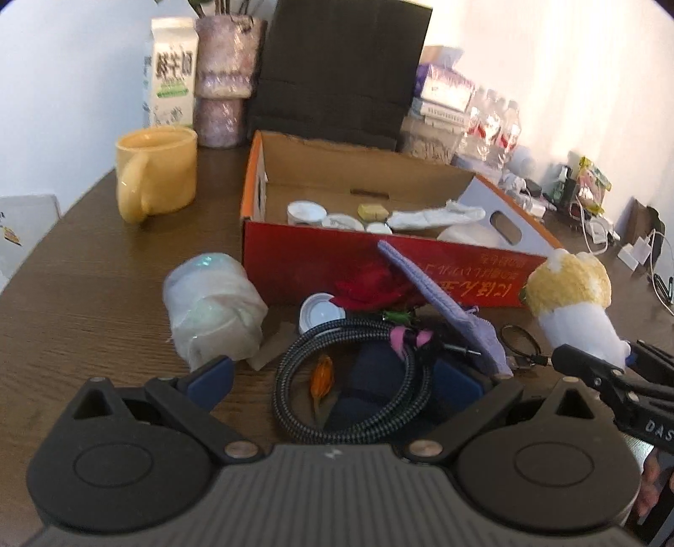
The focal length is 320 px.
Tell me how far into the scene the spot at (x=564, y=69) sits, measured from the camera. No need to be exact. about 20 inches
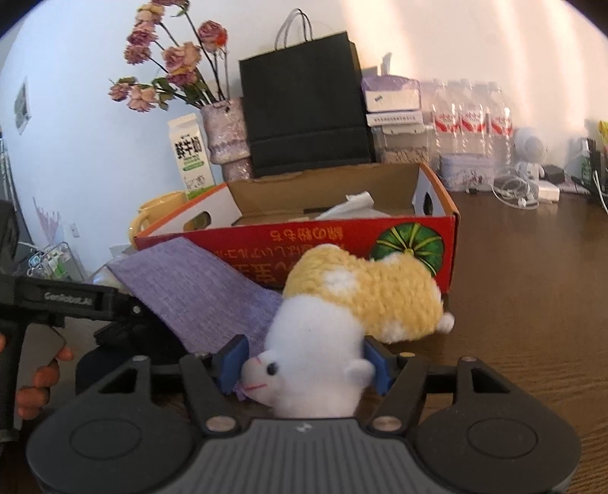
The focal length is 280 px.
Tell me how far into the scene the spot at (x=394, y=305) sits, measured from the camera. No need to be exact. about 5 inches
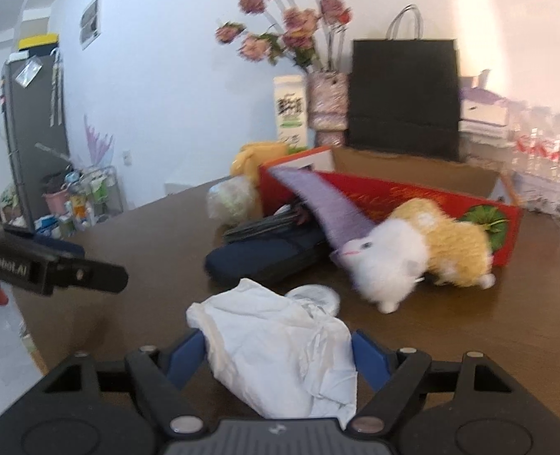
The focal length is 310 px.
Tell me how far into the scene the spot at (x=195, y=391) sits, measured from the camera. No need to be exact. about 6 inches
